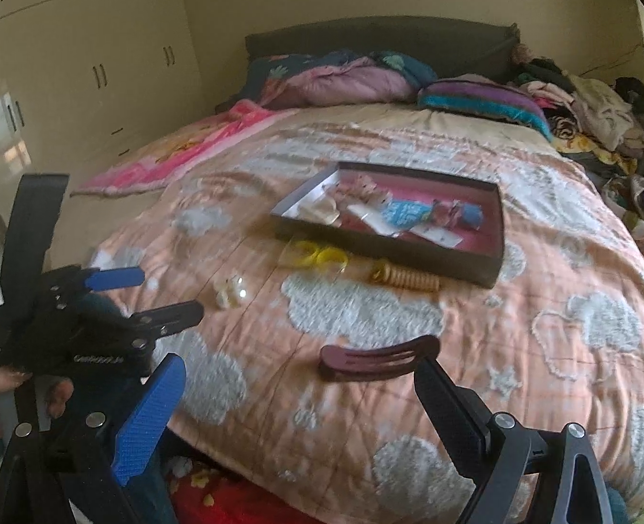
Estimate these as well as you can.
[request] How far does the camera sit from the spot at pixel (527,417)?
[A] 80.3 cm [B] 17.9 cm [C] 169.8 cm [D] 38.0 cm
[reply] [B] 17.9 cm
[request] Roughly how much farther back than the spot at pixel (483,203) is the spot at pixel (514,103)?
[A] 74.2 cm [B] 50.4 cm [C] 34.3 cm [D] 23.3 cm
[reply] [B] 50.4 cm
[request] Distance from camera to the spot at pixel (218,300): does it exceed 19 cm?
[A] Yes [B] No
[reply] [A] Yes
[request] Is the spot at pixel (95,203) or is the spot at pixel (61,230) the farther one from the camera?
[A] the spot at pixel (95,203) [B] the spot at pixel (61,230)
[reply] [A] the spot at pixel (95,203)
[request] distance from the spot at pixel (61,230) to the spot at pixel (339,50)?
[A] 159.0 cm [B] 22.7 cm [C] 83.1 cm [D] 43.5 cm
[reply] [A] 159.0 cm
[request] The spot at pixel (339,50) is how far from the camera?
[A] 421.8 cm [B] 134.9 cm [C] 197.3 cm [D] 288.5 cm
[reply] [B] 134.9 cm
[request] Give me the direct distance from the spot at pixel (218,300) to the spot at pixel (514,103).
[A] 469.4 cm [B] 137.3 cm [C] 253.8 cm
[reply] [B] 137.3 cm
[request] Give an estimate of the distance between the spot at pixel (527,417) and the spot at pixel (483,203).
[A] 16.3 cm [B] 35.4 cm
[reply] [B] 35.4 cm
